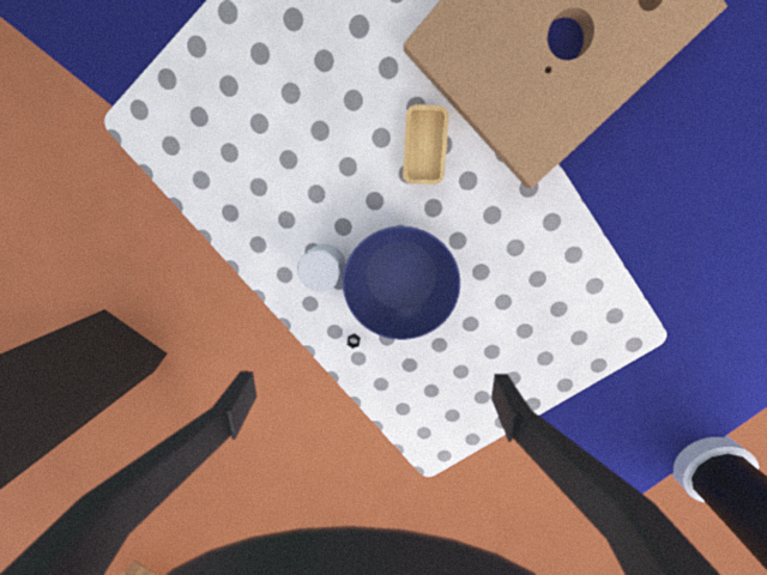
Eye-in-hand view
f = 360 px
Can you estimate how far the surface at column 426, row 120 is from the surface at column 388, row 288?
19 cm
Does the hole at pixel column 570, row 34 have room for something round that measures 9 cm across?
no
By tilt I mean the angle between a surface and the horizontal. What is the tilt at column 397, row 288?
0°
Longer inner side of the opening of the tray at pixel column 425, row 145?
7 cm
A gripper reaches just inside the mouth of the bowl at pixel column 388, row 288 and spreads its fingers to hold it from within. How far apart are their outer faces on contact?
12 cm
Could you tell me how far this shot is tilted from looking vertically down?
17°
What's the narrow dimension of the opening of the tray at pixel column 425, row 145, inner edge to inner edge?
3 cm
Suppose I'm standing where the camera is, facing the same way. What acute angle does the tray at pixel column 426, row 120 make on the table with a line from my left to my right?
88°
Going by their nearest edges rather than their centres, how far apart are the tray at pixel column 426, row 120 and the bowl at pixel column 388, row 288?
5 cm
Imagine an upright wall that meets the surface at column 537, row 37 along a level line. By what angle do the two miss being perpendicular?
0°
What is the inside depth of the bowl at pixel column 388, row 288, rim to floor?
4 cm
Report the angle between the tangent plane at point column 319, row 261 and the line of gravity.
90°
